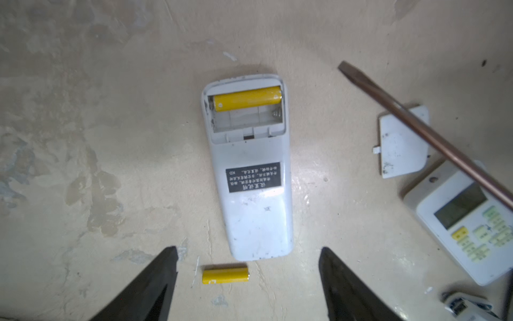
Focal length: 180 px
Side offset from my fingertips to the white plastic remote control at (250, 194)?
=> 0.004 meters to the right, approximately.
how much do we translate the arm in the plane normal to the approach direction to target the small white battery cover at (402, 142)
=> The offset is 0.118 meters to the right and 0.036 meters up.
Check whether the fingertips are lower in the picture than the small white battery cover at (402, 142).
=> Yes.
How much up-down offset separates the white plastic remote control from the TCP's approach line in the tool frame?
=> 0.005 meters up.
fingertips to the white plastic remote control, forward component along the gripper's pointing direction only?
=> 0.043 meters forward.
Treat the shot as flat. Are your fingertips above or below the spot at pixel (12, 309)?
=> The fingertips appear above the spot at pixel (12, 309) in the shot.
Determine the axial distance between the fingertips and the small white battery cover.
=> I'd say 0.061 meters.
